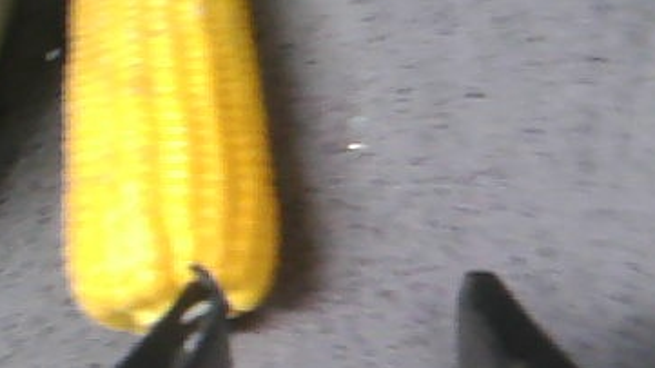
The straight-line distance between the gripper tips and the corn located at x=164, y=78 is 118mm.
